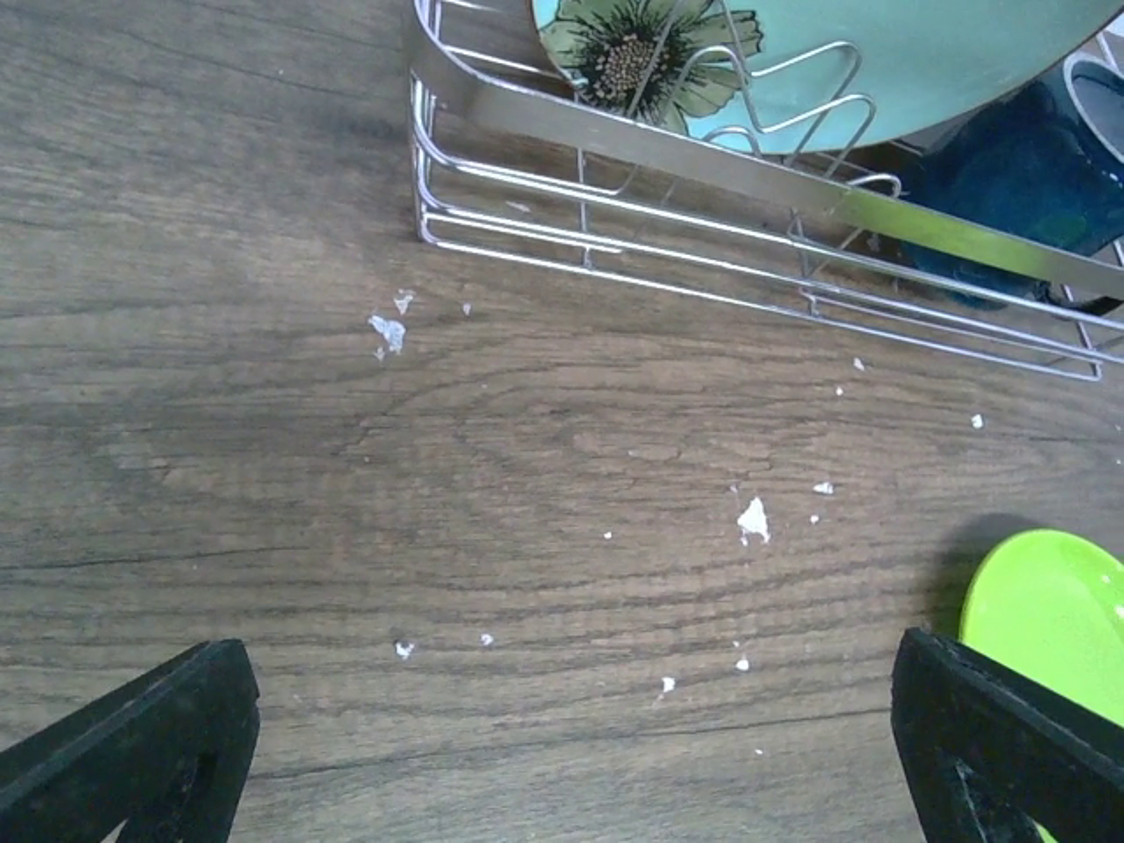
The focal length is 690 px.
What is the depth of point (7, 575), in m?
0.19
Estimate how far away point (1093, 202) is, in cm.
28.0
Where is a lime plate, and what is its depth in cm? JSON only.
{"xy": [1044, 606], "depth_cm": 32.0}
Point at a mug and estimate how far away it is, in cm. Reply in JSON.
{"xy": [1031, 167], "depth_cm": 28.6}
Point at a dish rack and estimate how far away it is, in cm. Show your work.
Pixel: (536, 209)
Edge pixels: (740, 306), (791, 58)
Size in pixels = sqrt((791 - 740)^2 + (306 - 58)^2) = 253 px
True size ≈ 10.5 cm
Depth = focal length * true size / size in pixels = 690 * 10.5 / 253 = 28.6 cm
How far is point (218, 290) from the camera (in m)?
0.24
